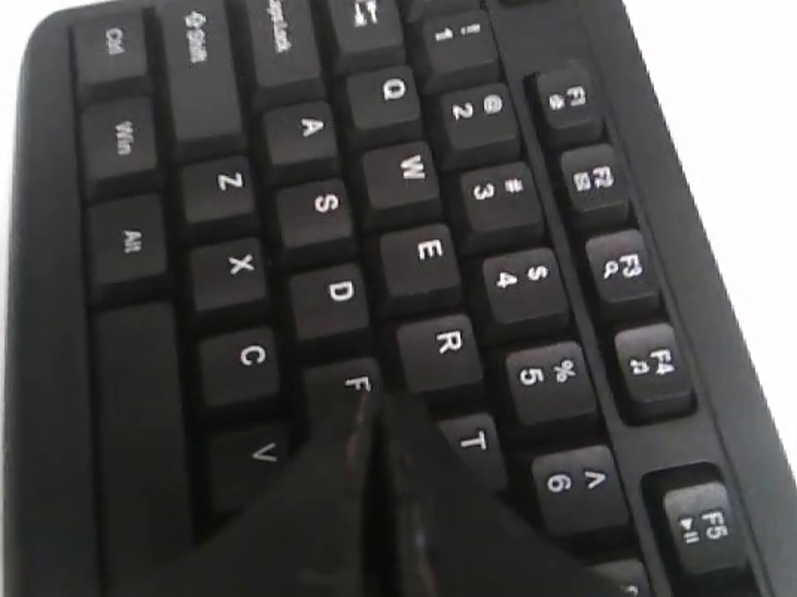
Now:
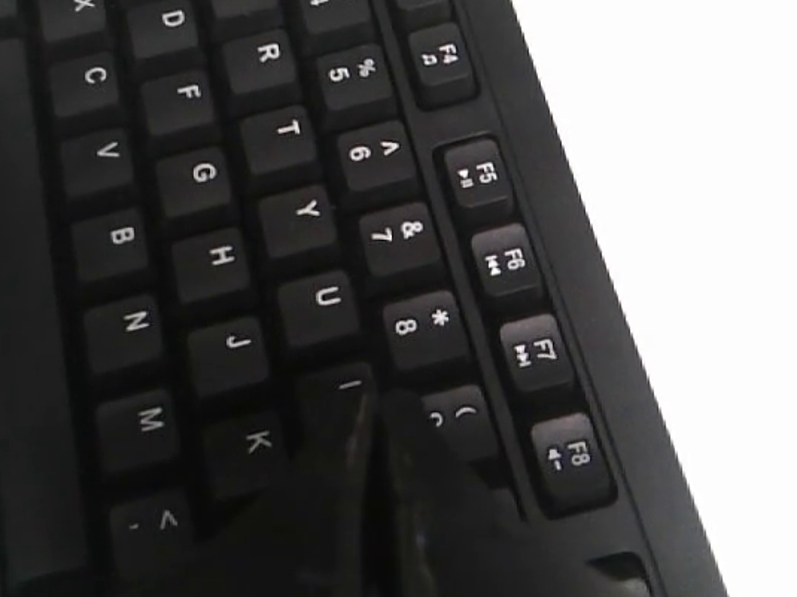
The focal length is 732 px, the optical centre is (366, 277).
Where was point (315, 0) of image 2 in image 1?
[502, 280]
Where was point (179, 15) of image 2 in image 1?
[347, 287]
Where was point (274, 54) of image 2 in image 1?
[456, 343]
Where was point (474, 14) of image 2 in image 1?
[687, 306]
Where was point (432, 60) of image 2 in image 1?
[643, 366]
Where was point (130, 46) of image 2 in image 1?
[291, 321]
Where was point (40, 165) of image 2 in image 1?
[186, 464]
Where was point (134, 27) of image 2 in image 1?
[297, 298]
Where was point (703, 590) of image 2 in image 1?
out of view
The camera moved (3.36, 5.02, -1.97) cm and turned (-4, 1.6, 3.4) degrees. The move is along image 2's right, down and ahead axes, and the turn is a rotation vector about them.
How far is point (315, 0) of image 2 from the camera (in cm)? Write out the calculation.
In image 1: (502, 280)
Lens distortion: small
With the camera's turn undone = (502, 280) rotated by (4, -1.6, -3.4) degrees = (480, 222)
Disparity in y = 222 - 0 = 222 px
Pixels from centre = 222 - 277 = -55 px
Depth = (focal length * move down - pixels from centre * move ahead) / disparity = (732 * 5.02 - (-55) * (-1.97)) / 222 = (3674.64 - 108.35) / 222 = 3566.29 / 222 = 16.1 cm
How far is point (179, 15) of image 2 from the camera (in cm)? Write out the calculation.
In image 1: (347, 287)
Lens distortion: small
With the camera's turn undone = (347, 287) rotated by (4, -1.6, -3.4) degrees = (326, 238)
Disparity in y = 238 - 15 = 223 px
Pixels from centre = 238 - 277 = -39 px
Depth = (focal length * move down - pixels from centre * move ahead) / disparity = (732 * 5.02 - (-39) * (-1.97)) / 223 = (3674.64 - 76.83) / 223 = 3597.81 / 223 = 16.1 cm
